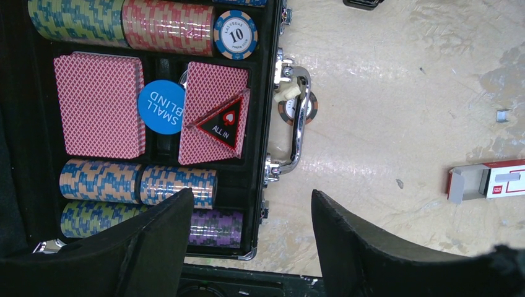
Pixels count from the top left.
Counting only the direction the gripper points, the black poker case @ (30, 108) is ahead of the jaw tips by 3.8 inches.
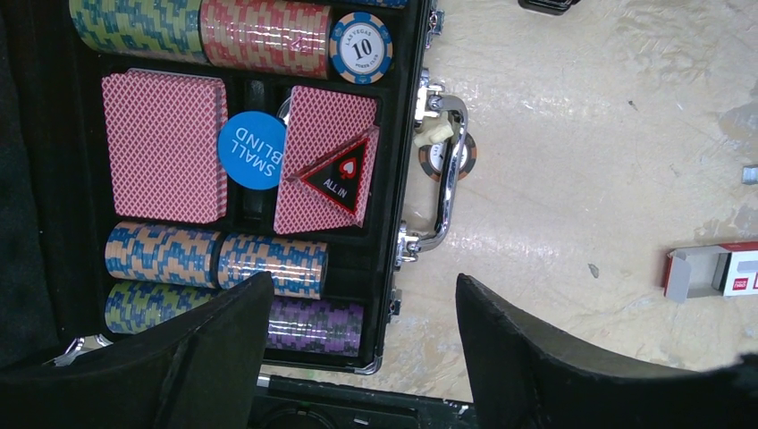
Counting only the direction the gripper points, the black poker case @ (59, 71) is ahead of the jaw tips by 5.0 inches.
